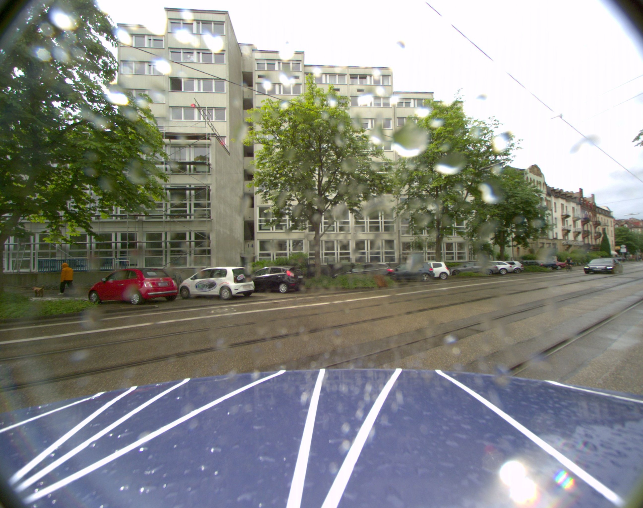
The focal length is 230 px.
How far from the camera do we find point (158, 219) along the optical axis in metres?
17.8

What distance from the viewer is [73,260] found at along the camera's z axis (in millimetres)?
17083

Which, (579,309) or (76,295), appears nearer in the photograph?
(579,309)

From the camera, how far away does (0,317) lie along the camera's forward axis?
6.76 meters

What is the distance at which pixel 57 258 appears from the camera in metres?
16.9

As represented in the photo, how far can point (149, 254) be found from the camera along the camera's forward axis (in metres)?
17.9

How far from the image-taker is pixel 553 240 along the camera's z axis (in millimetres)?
45124

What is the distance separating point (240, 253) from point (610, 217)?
402ft

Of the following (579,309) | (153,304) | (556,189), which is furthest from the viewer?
(556,189)

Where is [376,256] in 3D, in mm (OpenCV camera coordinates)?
(6555, -15, 27274)

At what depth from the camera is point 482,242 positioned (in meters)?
34.2

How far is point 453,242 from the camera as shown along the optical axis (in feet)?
110

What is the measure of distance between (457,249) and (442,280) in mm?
18432

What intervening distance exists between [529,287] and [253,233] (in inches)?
1065

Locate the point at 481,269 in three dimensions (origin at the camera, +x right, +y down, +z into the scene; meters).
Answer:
(15.32, 1.28, 21.81)

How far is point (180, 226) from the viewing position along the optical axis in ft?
57.4

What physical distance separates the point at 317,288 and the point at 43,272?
18.8m

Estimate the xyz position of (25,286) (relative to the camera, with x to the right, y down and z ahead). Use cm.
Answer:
(-2008, 203, 1528)

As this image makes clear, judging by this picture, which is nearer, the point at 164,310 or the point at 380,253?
the point at 164,310

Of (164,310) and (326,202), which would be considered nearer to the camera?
(164,310)

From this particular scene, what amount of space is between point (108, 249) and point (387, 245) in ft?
97.9

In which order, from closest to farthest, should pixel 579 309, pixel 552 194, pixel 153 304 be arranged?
pixel 579 309, pixel 153 304, pixel 552 194

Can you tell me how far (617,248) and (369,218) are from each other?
358 feet
